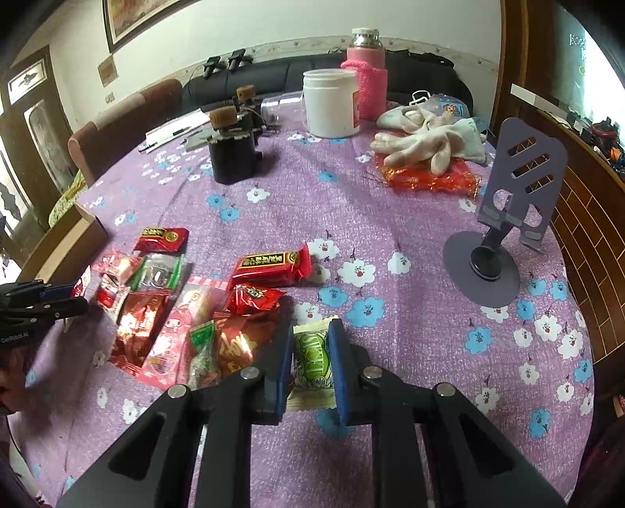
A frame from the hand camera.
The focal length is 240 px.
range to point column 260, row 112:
35 cm
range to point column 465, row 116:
72 cm
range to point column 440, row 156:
24 cm
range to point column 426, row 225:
20 cm
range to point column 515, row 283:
15 cm
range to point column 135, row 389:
13 cm
